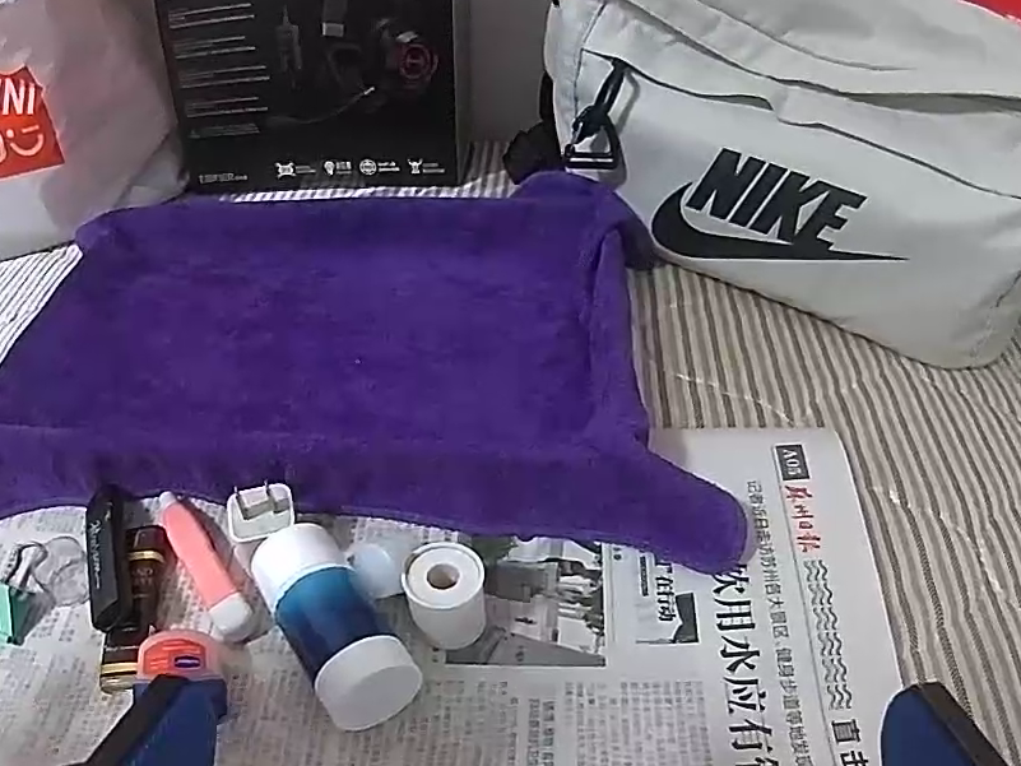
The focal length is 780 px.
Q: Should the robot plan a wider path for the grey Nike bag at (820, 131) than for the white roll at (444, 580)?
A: Yes.
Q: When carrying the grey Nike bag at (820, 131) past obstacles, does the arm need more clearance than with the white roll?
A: Yes.
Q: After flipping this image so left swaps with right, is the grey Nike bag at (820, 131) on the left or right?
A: Left.
